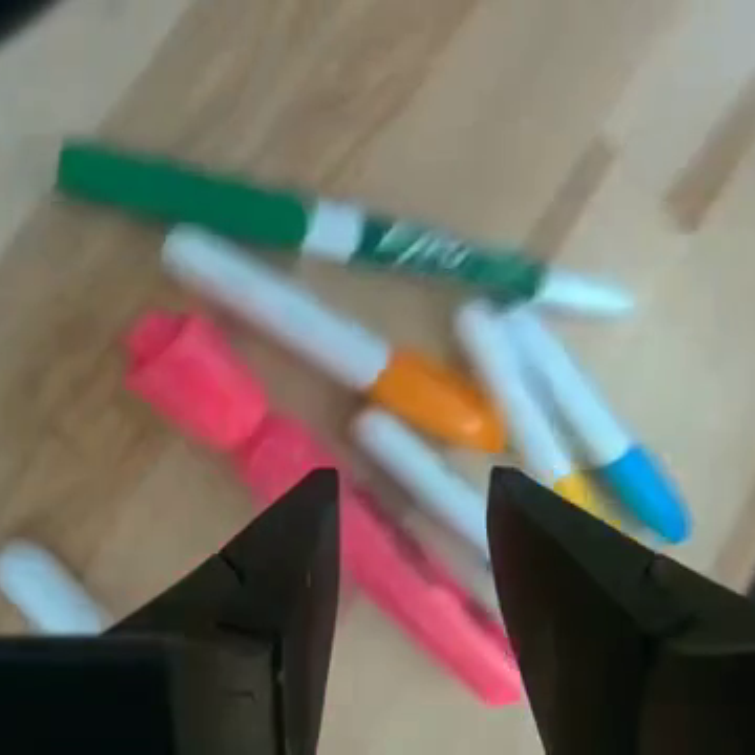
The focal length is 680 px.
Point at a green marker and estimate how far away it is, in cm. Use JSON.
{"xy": [164, 189], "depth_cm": 12.6}
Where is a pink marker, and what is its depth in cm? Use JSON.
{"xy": [191, 378], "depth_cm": 12.7}
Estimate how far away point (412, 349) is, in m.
0.159
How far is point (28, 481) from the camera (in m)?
0.131
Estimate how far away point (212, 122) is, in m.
0.134
